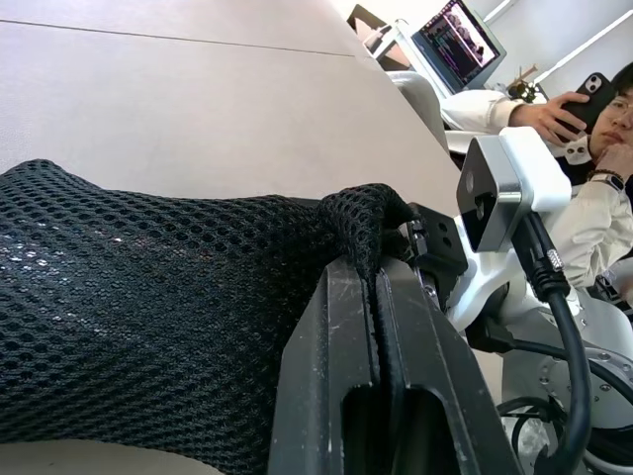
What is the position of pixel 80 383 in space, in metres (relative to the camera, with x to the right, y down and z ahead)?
(-0.061, 0.038, 0.101)

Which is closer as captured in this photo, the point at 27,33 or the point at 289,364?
the point at 289,364

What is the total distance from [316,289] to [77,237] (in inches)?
2.87

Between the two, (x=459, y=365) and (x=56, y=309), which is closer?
(x=459, y=365)

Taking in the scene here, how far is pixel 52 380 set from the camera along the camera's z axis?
0.328ft

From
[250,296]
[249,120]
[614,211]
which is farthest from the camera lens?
[614,211]

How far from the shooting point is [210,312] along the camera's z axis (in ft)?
0.317

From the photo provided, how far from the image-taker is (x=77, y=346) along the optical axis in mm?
100

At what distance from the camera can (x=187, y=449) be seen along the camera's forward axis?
10.3 cm

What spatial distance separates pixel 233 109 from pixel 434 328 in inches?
10.67

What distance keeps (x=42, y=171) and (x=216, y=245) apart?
2.88 inches

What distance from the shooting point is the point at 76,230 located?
0.108 m

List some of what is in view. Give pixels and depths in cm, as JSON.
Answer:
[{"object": "phone", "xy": [591, 102], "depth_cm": 87.4}]

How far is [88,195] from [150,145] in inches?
4.53

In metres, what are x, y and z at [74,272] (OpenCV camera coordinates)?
(-0.064, 0.009, 0.103)

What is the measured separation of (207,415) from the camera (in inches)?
3.75

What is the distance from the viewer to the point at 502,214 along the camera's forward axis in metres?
0.140

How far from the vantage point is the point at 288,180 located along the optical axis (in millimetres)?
298
